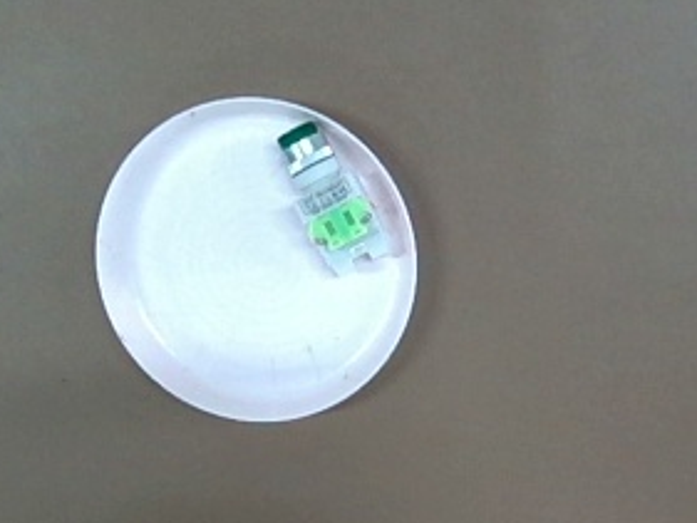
How far is the surface at 346,293 located from the surface at 311,33 in inches? Digits only. 5.8
distance from camera to the surface at 549,271 in inches? Digits only. 21.8
Distance from camera to the surface at 638,97: does it exceed 11 in? yes
dist the surface at 638,97 to the surface at 417,521 in inches? Digits only. 11.1
How far away from the viewer does the surface at 499,154 sit in inches? Digits only. 21.7
